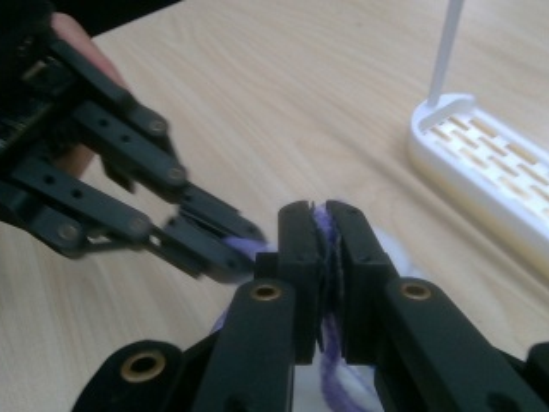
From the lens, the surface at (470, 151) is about 250 mm away.
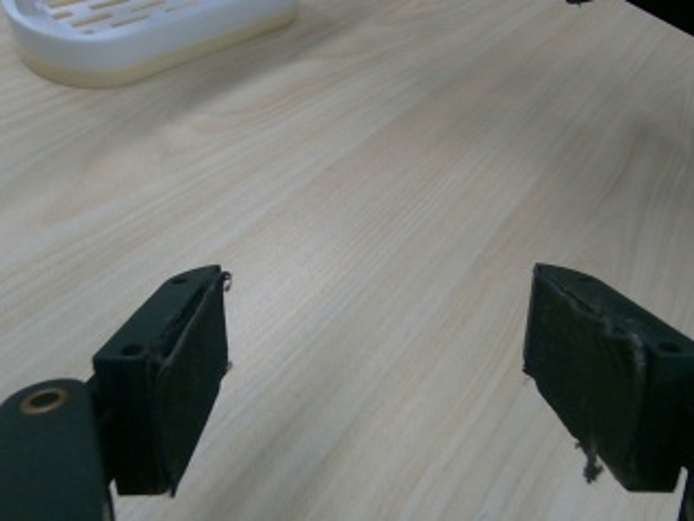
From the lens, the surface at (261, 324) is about 170 mm away.
